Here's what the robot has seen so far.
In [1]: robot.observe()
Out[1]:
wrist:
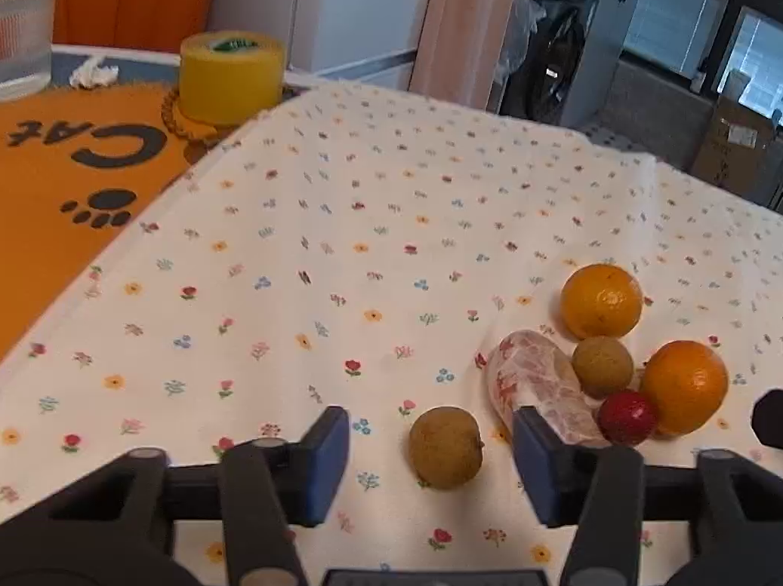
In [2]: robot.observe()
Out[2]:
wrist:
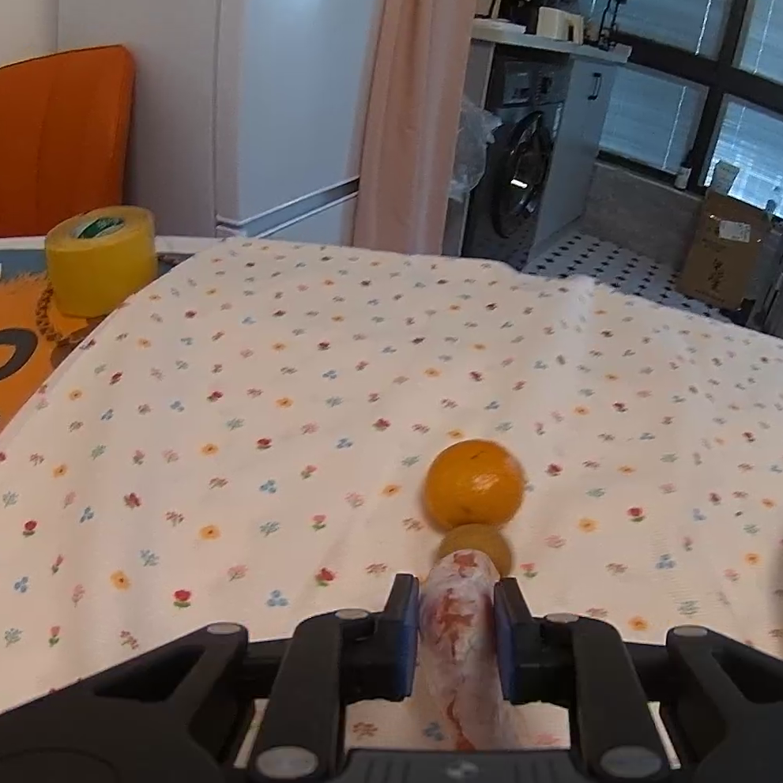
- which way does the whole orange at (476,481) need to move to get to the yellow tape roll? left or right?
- Left.
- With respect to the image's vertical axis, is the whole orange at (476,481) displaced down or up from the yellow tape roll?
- Down.
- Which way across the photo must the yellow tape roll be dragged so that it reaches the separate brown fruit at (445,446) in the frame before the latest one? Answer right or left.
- Right.
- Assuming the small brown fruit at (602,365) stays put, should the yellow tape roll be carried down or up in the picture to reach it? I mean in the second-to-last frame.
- Down.
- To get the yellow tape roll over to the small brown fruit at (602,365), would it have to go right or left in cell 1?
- Right.
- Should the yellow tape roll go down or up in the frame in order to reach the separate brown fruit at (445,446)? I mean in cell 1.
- Down.
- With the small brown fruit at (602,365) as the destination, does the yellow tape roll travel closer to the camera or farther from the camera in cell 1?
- Closer.
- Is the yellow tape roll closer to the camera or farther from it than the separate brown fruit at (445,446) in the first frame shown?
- Farther.
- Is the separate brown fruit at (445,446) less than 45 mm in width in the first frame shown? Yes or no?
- Yes.
